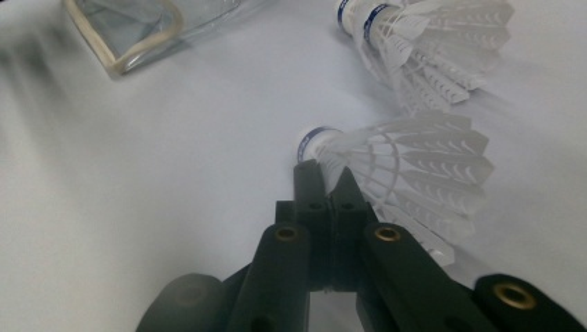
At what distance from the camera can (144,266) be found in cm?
14.2

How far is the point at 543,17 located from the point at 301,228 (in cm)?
23.0

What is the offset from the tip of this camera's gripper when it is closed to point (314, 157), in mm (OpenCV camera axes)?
(0, -10, 14)

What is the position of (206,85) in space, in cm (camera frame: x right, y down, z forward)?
(-6.1, -5.7, 21.2)

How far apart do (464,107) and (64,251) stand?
0.741ft

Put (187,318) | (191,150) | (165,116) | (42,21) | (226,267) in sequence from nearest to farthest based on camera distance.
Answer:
1. (187,318)
2. (226,267)
3. (191,150)
4. (165,116)
5. (42,21)

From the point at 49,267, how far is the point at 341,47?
8.47 inches

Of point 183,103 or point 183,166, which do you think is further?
point 183,103

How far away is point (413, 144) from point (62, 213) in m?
0.187

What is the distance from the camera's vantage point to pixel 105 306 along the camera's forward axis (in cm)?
13.4

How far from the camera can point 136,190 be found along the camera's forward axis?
0.169m

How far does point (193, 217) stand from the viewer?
0.152 metres

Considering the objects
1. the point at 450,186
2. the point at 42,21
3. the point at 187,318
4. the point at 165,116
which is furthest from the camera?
the point at 42,21

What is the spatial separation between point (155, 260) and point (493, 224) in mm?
150

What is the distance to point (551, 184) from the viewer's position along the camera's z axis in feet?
0.435

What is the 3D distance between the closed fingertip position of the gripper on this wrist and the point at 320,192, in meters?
0.025

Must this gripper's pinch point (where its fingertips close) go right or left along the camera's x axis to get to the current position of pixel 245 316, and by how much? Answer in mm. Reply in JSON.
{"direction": "left", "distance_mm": 17}

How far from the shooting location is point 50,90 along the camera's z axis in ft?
0.792

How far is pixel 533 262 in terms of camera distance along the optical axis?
0.383 ft

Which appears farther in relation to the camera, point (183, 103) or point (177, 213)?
point (183, 103)

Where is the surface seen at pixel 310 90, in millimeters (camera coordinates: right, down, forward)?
(11, -48, 192)

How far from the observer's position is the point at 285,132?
0.575 feet

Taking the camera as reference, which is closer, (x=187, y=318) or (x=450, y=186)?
(x=187, y=318)

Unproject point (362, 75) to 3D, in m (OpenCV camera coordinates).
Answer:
(0.044, -0.057, 0.191)

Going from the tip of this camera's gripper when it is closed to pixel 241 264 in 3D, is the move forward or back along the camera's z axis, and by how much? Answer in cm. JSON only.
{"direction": "forward", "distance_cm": 2.2}

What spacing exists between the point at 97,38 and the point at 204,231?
0.217 meters

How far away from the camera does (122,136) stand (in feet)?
0.641
